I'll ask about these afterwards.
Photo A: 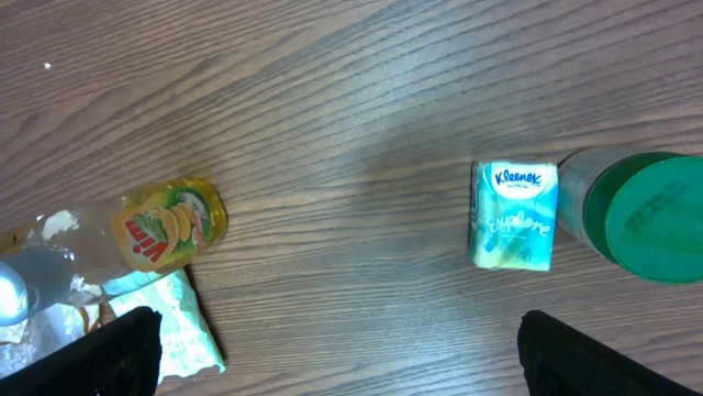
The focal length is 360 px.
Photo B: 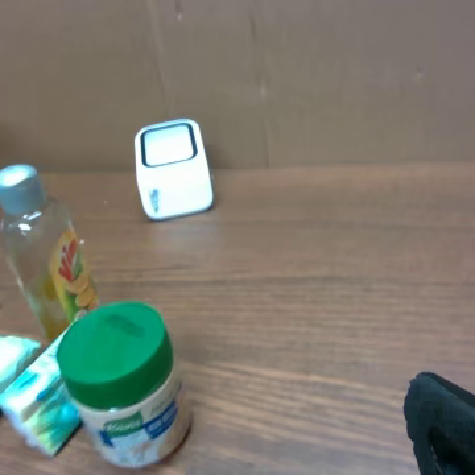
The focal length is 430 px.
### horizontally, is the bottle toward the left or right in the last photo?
left

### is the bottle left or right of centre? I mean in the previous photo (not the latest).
left

